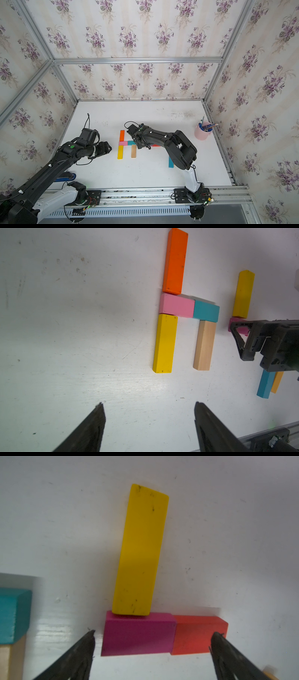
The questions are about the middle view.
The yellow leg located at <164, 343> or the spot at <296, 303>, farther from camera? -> spot at <296, 303>
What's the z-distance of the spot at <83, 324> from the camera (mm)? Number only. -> 169
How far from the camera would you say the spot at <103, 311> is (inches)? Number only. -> 6.9
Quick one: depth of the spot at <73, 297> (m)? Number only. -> 0.162
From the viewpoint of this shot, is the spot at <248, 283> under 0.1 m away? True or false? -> False
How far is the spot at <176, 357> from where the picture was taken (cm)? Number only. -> 22.7
